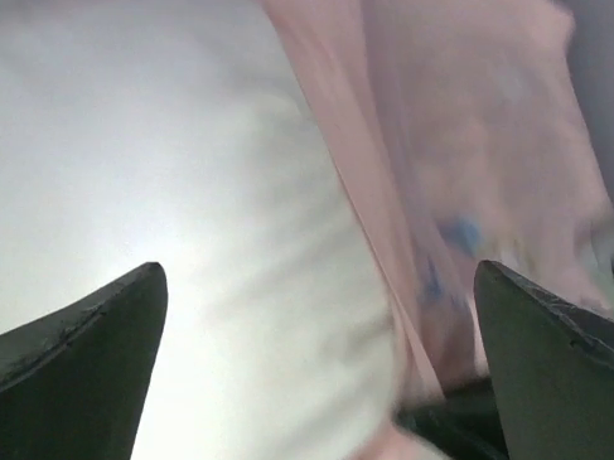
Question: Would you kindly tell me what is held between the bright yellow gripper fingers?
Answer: The gripper fingers are dark, not yellow.

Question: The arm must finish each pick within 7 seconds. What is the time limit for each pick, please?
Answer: 7 seconds

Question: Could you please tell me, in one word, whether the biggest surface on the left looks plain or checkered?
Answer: Plain

Question: At what distance from the camera does the point seen at (43, 183) appear? Use centimeters.
Answer: 23.9 centimeters

Question: What's the distance from my viewpoint to the point seen at (473, 93)? Use centimeters.
Answer: 57.5 centimeters

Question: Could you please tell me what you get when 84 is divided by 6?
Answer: Dividing 84 by 6 gives 14.

Question: Find the distance between the point at (371, 27) and the camera. Use centimeters.
Answer: 52.3 centimeters

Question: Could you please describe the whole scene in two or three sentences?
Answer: The view is a blurry close-up, with a large, smooth white surface filling much of the left side. Pinkish-brown material with a small bluish patch lies to the right. Dark gripper fingers reach in from the lower left and lower right.

